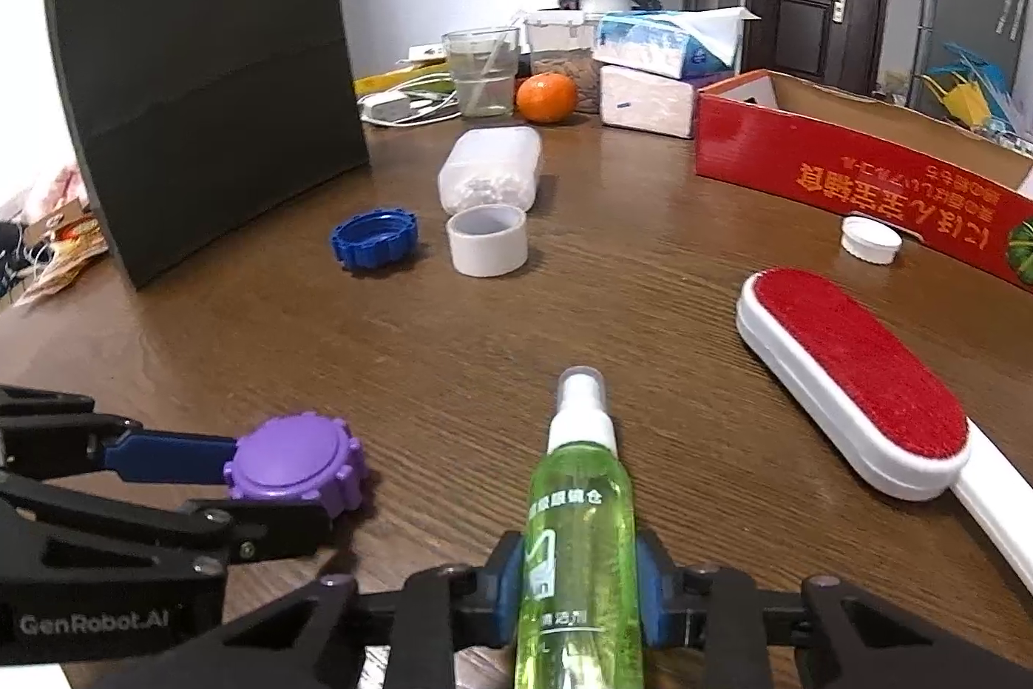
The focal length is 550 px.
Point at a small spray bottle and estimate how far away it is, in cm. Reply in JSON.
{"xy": [579, 643], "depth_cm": 10.8}
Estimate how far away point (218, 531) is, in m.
0.11
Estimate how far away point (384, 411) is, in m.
0.22
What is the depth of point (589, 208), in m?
0.36
